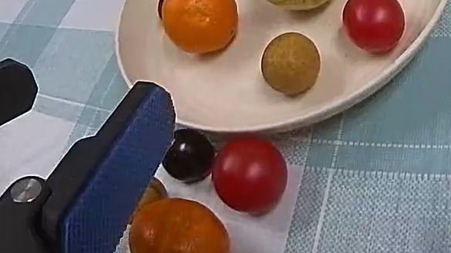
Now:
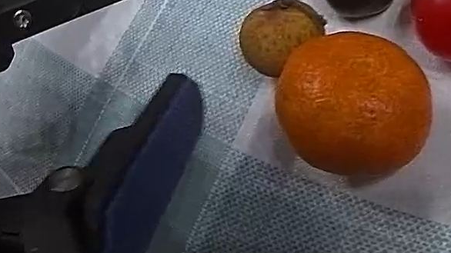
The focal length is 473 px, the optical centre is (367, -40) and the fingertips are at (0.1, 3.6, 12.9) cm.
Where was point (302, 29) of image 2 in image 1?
[145, 195]
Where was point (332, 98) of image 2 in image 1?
[156, 243]
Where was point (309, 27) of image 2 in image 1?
[150, 193]
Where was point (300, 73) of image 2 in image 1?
[140, 226]
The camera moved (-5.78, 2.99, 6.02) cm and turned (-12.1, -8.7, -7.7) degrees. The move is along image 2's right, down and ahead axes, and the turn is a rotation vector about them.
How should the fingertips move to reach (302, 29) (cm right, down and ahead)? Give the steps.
Match in image 1: (145, 195)
Lens distortion: too large to triangulate
Depth ≈ 13.7 cm
Right of the camera = (x − centre x) × depth ÷ focal length = (302 − 367) × 13.7 ÷ 473 = -1.9 cm
Down from the camera = (y − centre y) × depth ÷ focal length = (29 − (-40)) × 13.7 ÷ 473 = 2.0 cm
Offset = (right, down, depth) − fingertips = (-1.9, 2.0, 13.7) − (0.1, 3.6, 12.9) = (-2.0, -1.6, 0.8) cm
Between the fingers? maybe
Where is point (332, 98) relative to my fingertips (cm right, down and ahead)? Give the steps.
Match in image 1: (156, 243)
Lens distortion: too large to triangulate
Depth ≈ 10.4 cm
Right of the camera = (x − centre x) × depth ÷ focal length = (332 − 367) × 10.4 ÷ 473 = -0.8 cm
Down from the camera = (y − centre y) × depth ÷ focal length = (98 − (-40)) × 10.4 ÷ 473 = 3.0 cm
Offset = (right, down, depth) − fingertips = (-0.8, 3.0, 10.4) − (0.1, 3.6, 12.9) = (-0.9, -0.6, -2.5) cm
Between the fingers? maybe
